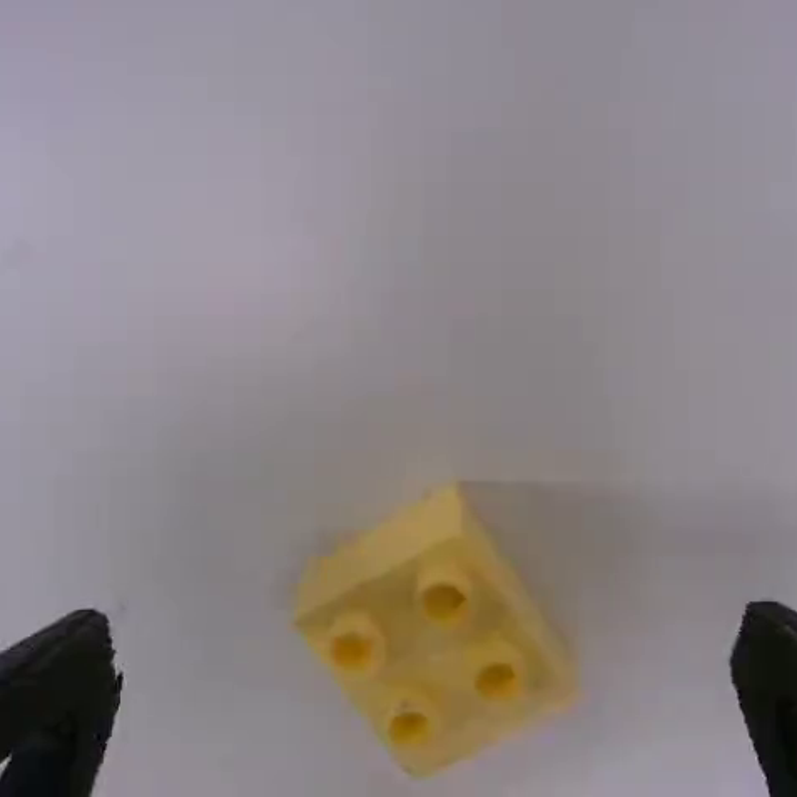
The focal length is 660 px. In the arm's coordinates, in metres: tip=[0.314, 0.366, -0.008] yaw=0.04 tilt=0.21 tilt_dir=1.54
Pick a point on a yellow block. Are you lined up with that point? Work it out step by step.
Yellow block: pixel (446, 642)
Spot straight below the gripper: (427, 627)
Gap right in the picture ~ 0.003 m
Gap up in the picture ~ -0.003 m
Picture right, in the arm's axes = (cos(yaw), sin(yaw)) = (cos(0.04), sin(0.04)) = (0.999, 0.040)
Picture up, in the arm's axes = (-sin(yaw), cos(yaw)) = (-0.040, 0.999)
Move = gap right * picture right + gap up * picture up = 0.003 * (0.999, 0.040) + (-0.003) * (-0.040, 0.999) = (0.003, -0.003) m
Goal = tip + move = (0.314, 0.366) + (0.003, -0.003) = (0.317, 0.363) m
Distance to move = sqrt(0.003**2 + (-0.003)**2) = 0.004 m
Lined up (within 0.02 m)? 0.004 < 0.02, so yes
